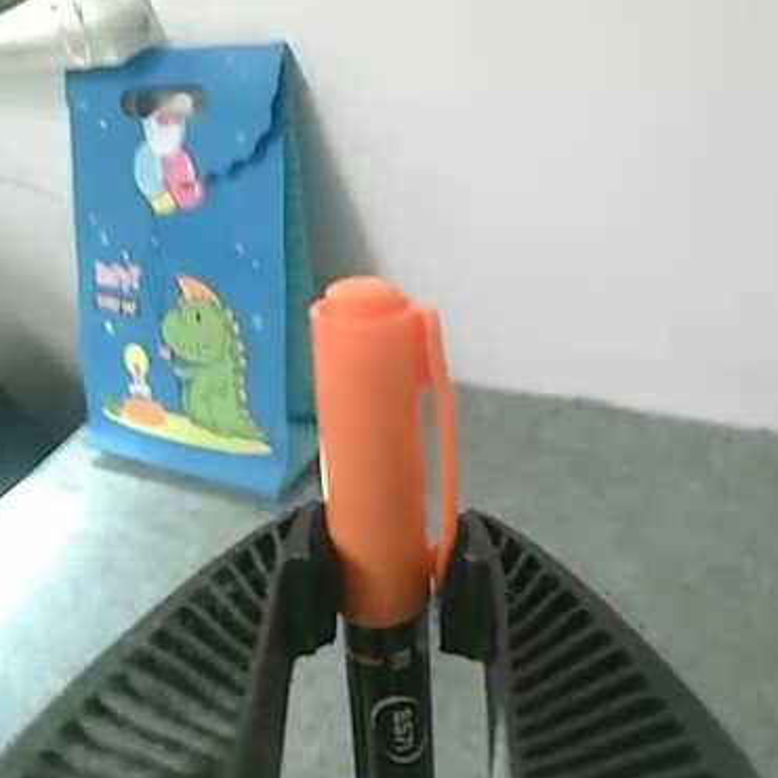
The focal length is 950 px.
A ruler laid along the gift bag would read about 0.275 m.
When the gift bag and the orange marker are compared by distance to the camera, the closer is the orange marker.
